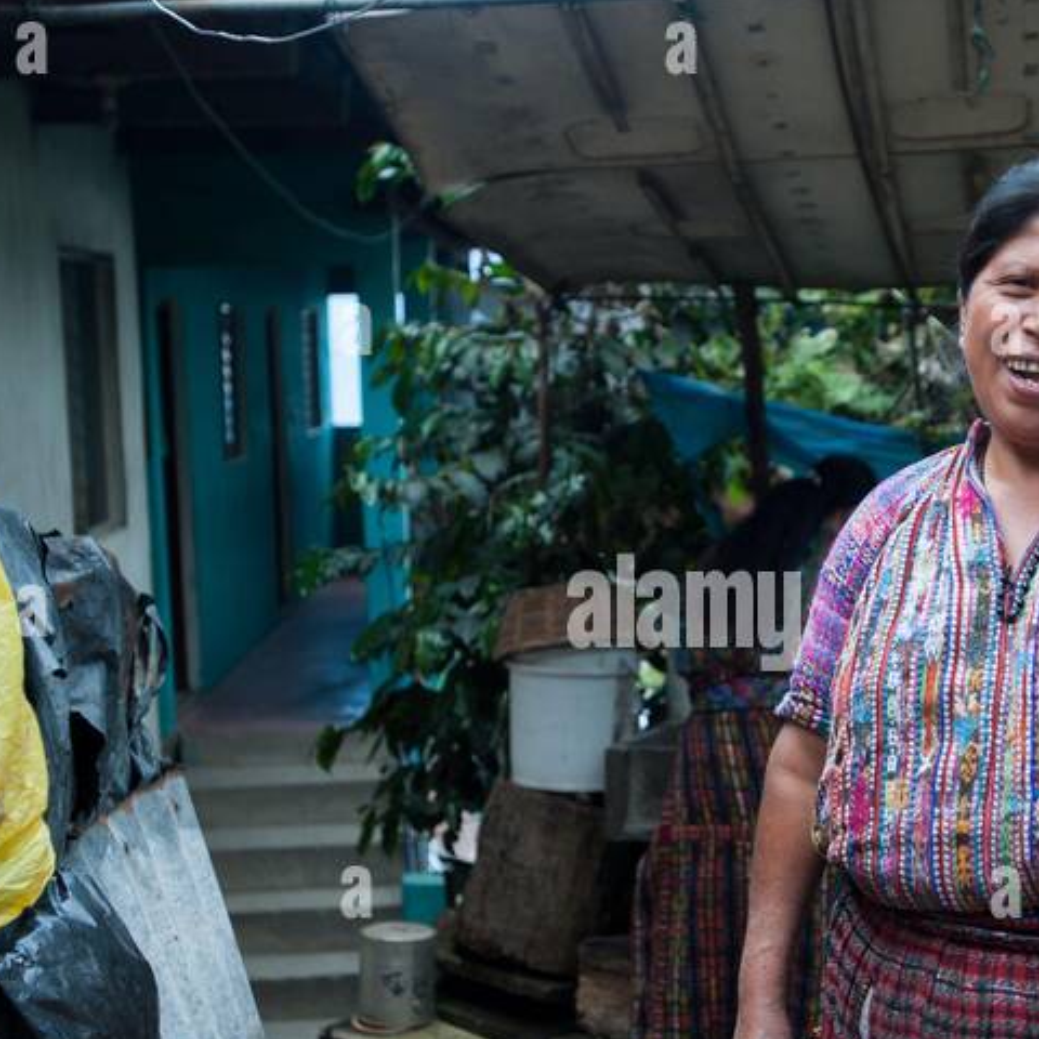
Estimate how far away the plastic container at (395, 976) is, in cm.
689.5
